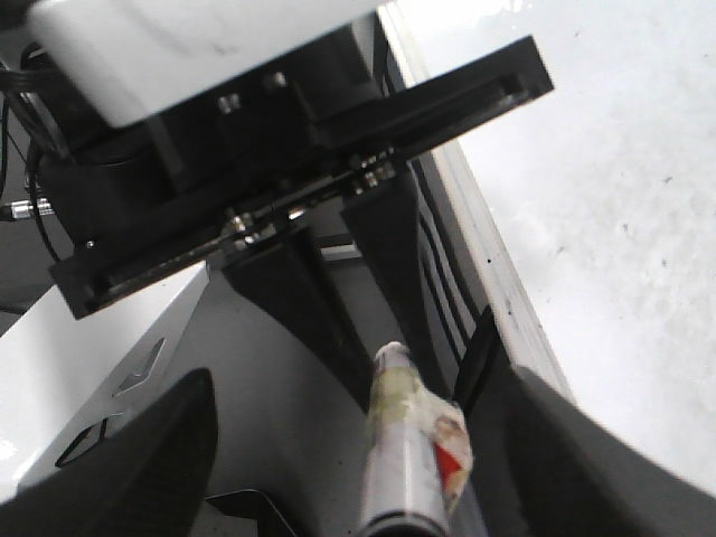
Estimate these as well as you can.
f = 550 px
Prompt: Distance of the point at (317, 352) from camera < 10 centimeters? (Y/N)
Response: N.

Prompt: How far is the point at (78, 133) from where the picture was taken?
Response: Approx. 34 centimeters.

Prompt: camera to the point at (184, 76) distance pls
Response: Approx. 9 centimeters.

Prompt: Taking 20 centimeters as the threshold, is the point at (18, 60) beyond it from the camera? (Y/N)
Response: Y.

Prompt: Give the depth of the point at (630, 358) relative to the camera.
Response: Approx. 24 centimeters.

